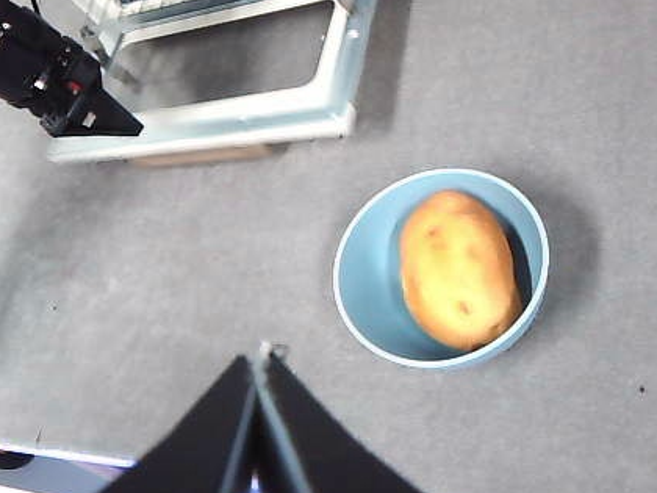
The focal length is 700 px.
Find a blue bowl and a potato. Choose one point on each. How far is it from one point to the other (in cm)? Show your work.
Blue bowl: at (366, 262), depth: about 44.0 cm
Potato: at (457, 273), depth: about 38.2 cm
Difference across the image: about 4.0 cm
Depth difference = 44.0 - 38.2 = 5.8 cm
Straight-line distance = sqrt(difference across the image^2 + depth difference^2) = sqrt(4.0^2 + 5.8^2) = 7.0 cm
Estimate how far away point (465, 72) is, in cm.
50.6
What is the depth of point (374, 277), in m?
0.442
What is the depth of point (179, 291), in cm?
54.7
